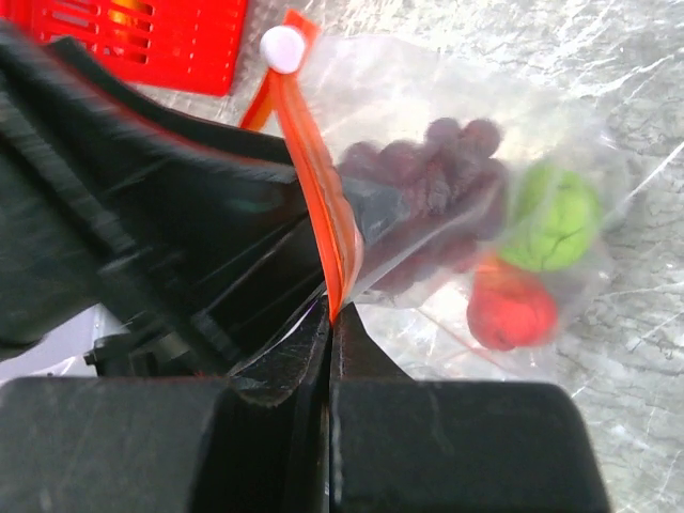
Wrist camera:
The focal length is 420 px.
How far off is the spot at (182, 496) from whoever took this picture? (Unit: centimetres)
2.9 cm
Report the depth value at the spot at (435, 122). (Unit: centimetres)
35.4 cm
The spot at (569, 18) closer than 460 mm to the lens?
yes
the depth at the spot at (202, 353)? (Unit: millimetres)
120 mm
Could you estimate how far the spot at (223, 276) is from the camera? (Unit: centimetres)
12.5 cm
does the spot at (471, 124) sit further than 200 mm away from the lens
yes
